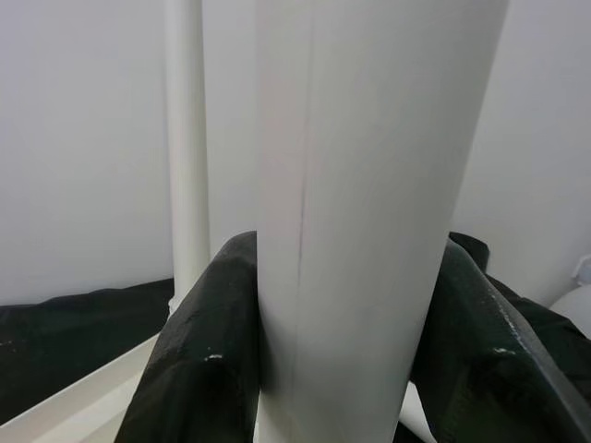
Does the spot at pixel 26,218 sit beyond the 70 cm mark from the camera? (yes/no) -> No.
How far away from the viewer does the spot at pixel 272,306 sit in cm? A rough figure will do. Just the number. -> 6
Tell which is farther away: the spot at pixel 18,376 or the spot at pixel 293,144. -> spot at pixel 18,376
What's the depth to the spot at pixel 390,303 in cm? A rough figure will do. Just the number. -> 6
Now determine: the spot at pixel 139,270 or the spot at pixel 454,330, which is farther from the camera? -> spot at pixel 139,270
